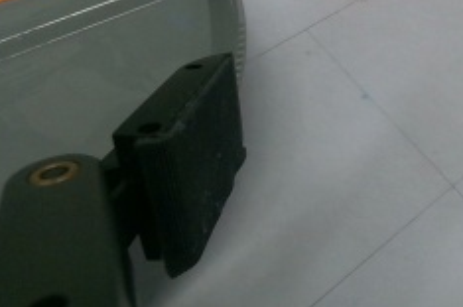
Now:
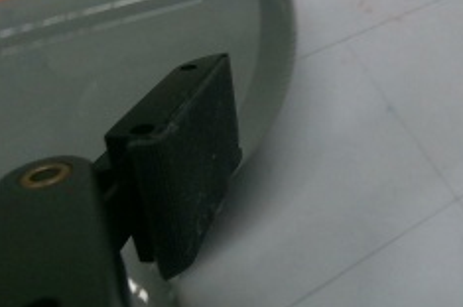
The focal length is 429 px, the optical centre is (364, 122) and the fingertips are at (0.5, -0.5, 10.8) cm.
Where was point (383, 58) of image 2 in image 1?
[351, 43]
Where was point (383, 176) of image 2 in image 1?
[367, 171]
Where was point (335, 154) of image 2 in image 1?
[311, 154]
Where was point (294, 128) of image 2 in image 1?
[261, 132]
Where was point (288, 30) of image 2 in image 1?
[238, 28]
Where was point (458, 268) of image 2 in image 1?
out of view
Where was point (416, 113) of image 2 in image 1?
[395, 97]
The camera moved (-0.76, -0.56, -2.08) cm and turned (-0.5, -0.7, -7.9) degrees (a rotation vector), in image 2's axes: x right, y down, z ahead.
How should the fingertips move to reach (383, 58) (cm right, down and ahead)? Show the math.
In image 1: (351, 43)
Lens distortion: small
With the camera's turn undone = (351, 43) rotated by (0.5, 0.7, 7.9) degrees = (367, 38)
Disparity in y = 38 - 58 = -20 px
Pixels from centre = 38 - 122 = -84 px
Depth = (focal length · move down - pixels from centre · move ahead) / disparity = (429 · (-0.56) - (-84) · (-2.08)) / (-20) = (-240.24 - 174.72) / (-20) = -414.96 / (-20) = 20.7 cm
Right of the camera = (x - centre x) · depth / focal length = (383 - 364) · 20.7 / 429 = 0.9 cm
Down from the camera = (y - centre y) · depth / focal length = (58 - 122) · 20.7 / 429 = -3.1 cm
From the fingertips = (right, down, depth) - fingertips = (0.9, -3.1, 20.7) - (0.5, -0.5, 10.8) = (0.4, -2.6, 9.9) cm
Between the fingers? no
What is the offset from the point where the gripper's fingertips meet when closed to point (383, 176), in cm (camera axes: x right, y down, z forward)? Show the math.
In image 1: (367, 171)
Lens distortion: small
With the camera's turn undone = (367, 171) rotated by (0.5, 0.7, 7.9) degrees = (366, 168)
Disparity in x = 366 - 383 = -17 px
Pixels from centre = 366 - 364 = 2 px
Depth = (focal length · move right - pixels from centre · move ahead) / disparity = (429 · (-0.76) - 2 · (-2.08)) / (-17) = (-326.04 - (-4.16)) / (-17) = -321.88 / (-17) = 18.9 cm
Right of the camera = (x - centre x) · depth / focal length = (383 - 364) · 18.9 / 429 = 0.8 cm
Down from the camera = (y - centre y) · depth / focal length = (176 - 122) · 18.9 / 429 = 2.4 cm
From the fingertips = (right, down, depth) - fingertips = (0.8, 2.4, 18.9) - (0.5, -0.5, 10.8) = (0.3, 2.9, 8.1) cm
Between the fingers? no
